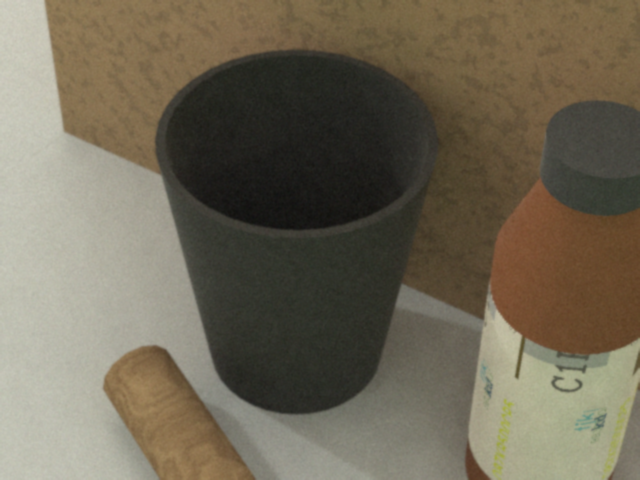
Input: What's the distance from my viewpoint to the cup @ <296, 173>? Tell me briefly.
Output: Approximately 49.0 centimetres.
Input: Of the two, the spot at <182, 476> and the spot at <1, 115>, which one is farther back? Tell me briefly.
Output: It's the spot at <1, 115>.
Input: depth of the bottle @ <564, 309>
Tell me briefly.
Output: I'd say 38.2 centimetres.
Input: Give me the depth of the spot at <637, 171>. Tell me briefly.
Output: Around 36.0 centimetres.
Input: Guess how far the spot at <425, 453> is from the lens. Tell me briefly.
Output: Its depth is about 47.2 centimetres.
